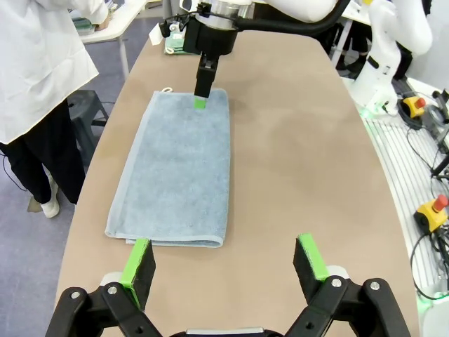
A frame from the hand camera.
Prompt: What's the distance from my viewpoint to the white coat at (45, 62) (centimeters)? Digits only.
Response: 51.3

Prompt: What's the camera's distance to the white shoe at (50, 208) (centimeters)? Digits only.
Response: 117.9

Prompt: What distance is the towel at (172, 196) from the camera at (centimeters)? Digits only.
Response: 40.9

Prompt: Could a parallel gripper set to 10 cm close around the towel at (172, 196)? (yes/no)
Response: no

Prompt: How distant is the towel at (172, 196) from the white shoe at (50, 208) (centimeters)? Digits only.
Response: 117.6

